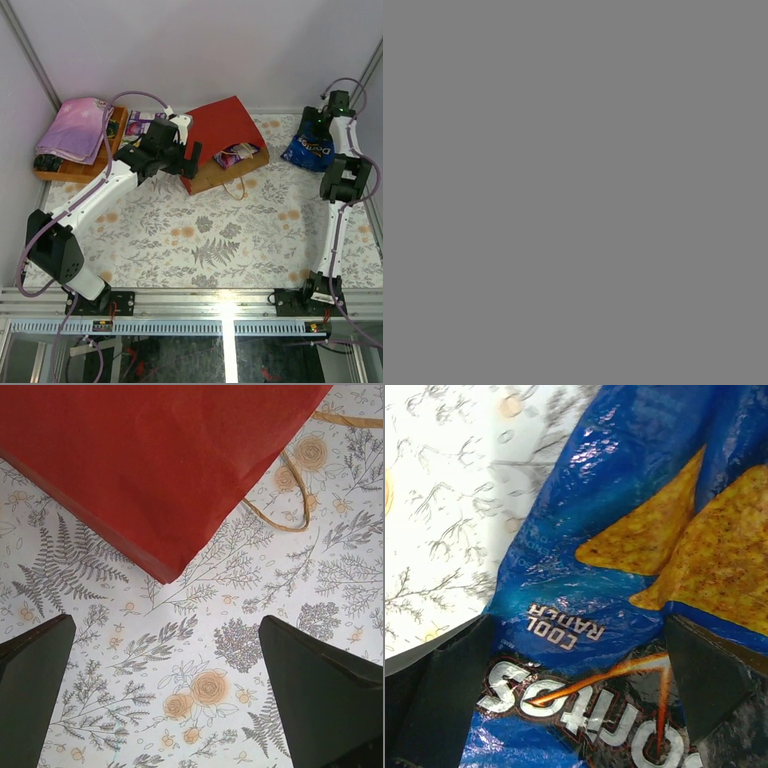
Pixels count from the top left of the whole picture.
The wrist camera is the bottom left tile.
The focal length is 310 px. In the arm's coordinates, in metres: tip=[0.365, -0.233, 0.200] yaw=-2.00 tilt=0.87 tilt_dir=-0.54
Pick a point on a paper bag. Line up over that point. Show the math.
Paper bag: pixel (140, 457)
Going straight down, the gripper lands at: (147, 596)
Offset right in the image ~ -0.012 m
Offset up in the image ~ 0.090 m
Image right, in the arm's axes = (cos(yaw), sin(yaw)) = (cos(-2.00), sin(-2.00)) = (-0.416, -0.909)
Image up, in the arm's axes = (-sin(yaw), cos(yaw)) = (0.909, -0.416)
Move = offset right * image right + offset up * image up = -0.012 * (-0.416, -0.909) + 0.090 * (0.909, -0.416) = (0.087, -0.027) m
Goal = tip + move = (0.365, -0.233) + (0.087, -0.027) = (0.452, -0.260) m
Length of the move = sqrt(0.087**2 + (-0.027)**2) = 0.091 m
Lined up before moving (within 0.02 m)? 0.091 >= 0.02, so no
